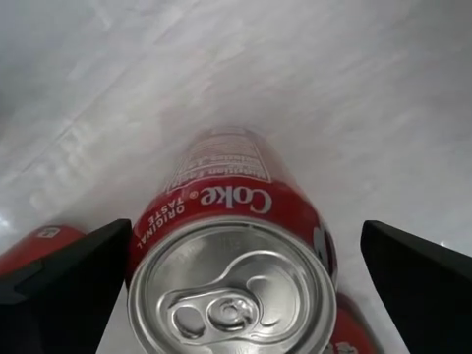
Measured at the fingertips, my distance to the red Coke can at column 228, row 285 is 28 mm.
